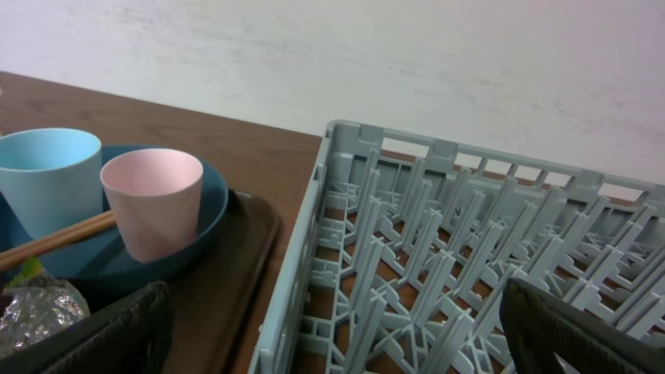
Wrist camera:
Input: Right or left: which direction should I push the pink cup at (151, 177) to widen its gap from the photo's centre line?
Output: Left.
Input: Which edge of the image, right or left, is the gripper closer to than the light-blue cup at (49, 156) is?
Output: Right.
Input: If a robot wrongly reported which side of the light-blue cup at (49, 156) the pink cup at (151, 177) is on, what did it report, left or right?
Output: Left.
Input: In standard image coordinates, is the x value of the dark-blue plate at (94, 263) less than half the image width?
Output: Yes.
